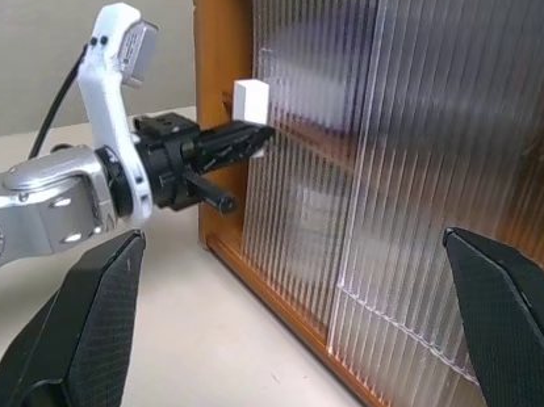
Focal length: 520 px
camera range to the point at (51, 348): 7.0cm.
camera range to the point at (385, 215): 26.1cm.
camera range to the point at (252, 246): 38.5cm.
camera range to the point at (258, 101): 32.5cm.
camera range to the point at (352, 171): 27.5cm.
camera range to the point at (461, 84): 21.4cm.
